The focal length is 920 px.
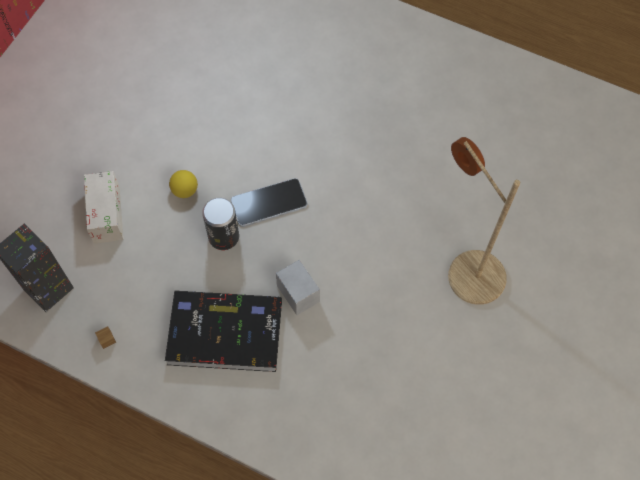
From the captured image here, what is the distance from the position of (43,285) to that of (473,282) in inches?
33.94

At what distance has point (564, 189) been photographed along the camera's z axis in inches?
79.05

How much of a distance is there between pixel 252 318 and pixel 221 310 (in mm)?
65

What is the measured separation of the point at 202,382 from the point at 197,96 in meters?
0.67

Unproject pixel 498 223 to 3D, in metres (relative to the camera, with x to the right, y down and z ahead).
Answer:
(0.324, -0.030, 1.674)

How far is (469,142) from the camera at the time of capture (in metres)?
1.64

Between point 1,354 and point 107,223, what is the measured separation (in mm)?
1023

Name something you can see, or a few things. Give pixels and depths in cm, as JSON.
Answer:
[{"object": "book", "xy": [224, 331], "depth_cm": 183.4}]

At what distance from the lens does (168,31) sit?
217.9 cm

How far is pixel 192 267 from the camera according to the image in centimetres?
192.3

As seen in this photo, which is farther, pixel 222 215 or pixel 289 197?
pixel 289 197

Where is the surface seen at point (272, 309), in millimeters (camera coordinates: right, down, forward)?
(-96, 140, 1855)

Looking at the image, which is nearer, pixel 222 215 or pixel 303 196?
pixel 222 215

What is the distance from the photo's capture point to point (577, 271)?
1.93 m

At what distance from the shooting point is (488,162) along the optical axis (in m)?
2.04

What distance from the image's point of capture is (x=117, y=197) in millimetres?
1946

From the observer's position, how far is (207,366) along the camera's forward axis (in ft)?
6.00
